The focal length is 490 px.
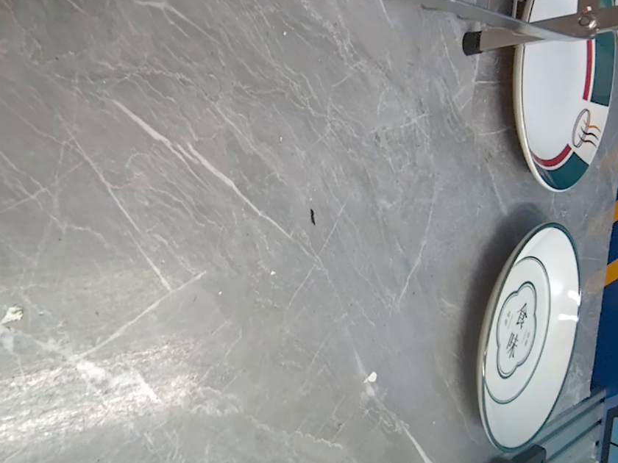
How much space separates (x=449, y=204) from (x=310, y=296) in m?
0.155

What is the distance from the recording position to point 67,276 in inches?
7.77

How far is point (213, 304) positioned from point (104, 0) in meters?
0.144

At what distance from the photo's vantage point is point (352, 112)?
0.307 meters

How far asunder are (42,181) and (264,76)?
0.403 ft

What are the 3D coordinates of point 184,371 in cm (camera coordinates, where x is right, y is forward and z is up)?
(-6.4, 24.7, -6.6)

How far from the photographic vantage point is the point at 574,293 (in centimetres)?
56.7

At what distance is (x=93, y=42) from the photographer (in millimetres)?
190

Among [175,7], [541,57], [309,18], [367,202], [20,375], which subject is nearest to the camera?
[20,375]

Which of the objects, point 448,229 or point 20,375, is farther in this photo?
point 448,229

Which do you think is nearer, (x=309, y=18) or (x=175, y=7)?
(x=175, y=7)

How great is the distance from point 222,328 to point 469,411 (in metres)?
0.306

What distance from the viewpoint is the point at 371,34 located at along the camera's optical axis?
30.9 centimetres

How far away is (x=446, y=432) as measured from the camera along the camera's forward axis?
0.453m

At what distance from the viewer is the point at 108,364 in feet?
0.711

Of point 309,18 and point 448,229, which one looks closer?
point 309,18

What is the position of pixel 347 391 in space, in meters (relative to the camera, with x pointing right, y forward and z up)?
(0.023, 0.346, -0.100)

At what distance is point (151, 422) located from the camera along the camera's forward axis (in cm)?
23.8

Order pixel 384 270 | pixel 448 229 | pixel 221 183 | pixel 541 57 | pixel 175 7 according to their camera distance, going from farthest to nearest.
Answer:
pixel 541 57
pixel 448 229
pixel 384 270
pixel 221 183
pixel 175 7

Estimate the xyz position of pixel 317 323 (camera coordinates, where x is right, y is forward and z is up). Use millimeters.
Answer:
(3, 313, -53)

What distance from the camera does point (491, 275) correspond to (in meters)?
0.471

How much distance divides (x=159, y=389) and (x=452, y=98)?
285 millimetres

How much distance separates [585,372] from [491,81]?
17.26 inches
